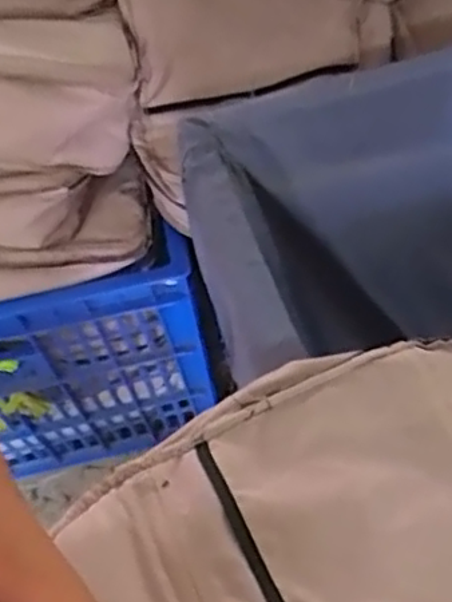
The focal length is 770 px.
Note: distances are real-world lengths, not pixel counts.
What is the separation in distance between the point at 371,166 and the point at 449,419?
0.343m

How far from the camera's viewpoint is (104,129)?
913 mm

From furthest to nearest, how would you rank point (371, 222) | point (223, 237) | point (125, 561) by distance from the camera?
point (371, 222)
point (223, 237)
point (125, 561)

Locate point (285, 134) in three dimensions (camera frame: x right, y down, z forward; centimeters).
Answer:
(5.7, -15.3, 73.2)

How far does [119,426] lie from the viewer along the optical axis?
4.125 feet

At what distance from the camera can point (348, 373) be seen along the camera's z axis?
518mm

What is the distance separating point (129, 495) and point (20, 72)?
0.570m

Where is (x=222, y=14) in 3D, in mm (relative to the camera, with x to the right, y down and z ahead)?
(-2, -326, 920)

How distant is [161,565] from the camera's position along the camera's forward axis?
44.2 centimetres

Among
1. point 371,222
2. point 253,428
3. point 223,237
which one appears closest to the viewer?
point 253,428

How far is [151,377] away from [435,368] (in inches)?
27.74

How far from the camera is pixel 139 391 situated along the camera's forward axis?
1.200m

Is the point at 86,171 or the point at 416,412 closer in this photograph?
the point at 416,412

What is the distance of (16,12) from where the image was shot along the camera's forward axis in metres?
0.982

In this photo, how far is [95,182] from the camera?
100.2cm

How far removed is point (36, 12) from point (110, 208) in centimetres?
24.6

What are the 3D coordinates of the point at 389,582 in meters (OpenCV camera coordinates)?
(0.096, 0.166, 0.431)

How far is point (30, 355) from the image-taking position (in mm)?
1044

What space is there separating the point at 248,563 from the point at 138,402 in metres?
0.797

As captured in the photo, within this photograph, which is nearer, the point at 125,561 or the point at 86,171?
the point at 125,561

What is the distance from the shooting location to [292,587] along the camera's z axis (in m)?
0.433

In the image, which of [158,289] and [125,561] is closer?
[125,561]

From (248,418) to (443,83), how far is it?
16.20 inches
